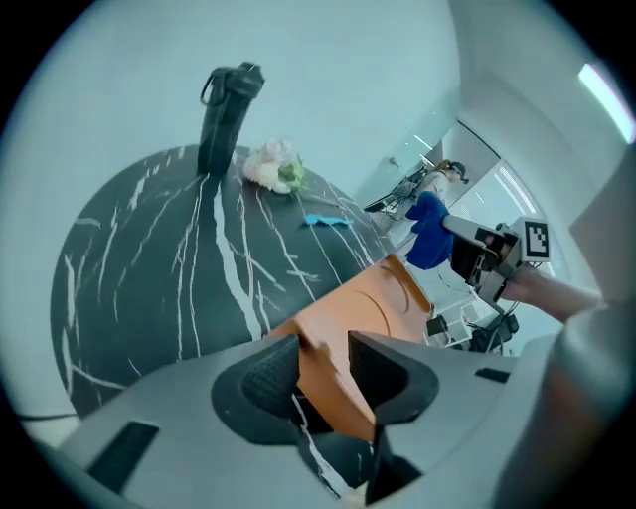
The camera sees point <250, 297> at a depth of 17.1 centimeters.
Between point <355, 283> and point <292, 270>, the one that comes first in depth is point <355, 283>.
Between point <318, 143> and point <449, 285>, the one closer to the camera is point <318, 143>.
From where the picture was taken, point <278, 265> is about 22.1 centimeters away.
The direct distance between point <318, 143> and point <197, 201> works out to 122.3 centimeters.
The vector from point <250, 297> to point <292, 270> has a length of 7.7 centimeters.
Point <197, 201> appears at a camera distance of 20.0 centimeters.
